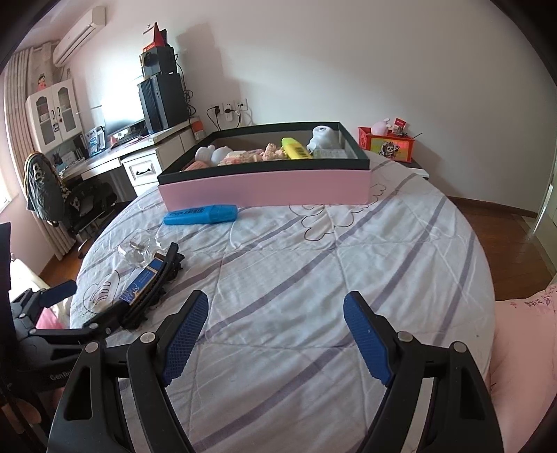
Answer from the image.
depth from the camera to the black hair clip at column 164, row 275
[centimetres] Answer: 17.6 cm
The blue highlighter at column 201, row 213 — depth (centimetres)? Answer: 24.7 cm
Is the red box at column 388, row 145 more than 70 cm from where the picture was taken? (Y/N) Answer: Y
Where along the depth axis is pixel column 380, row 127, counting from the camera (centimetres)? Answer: 104.9 cm
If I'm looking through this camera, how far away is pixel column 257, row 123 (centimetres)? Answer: 129.8 cm
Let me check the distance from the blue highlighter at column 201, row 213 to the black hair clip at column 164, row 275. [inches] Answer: 3.8 in
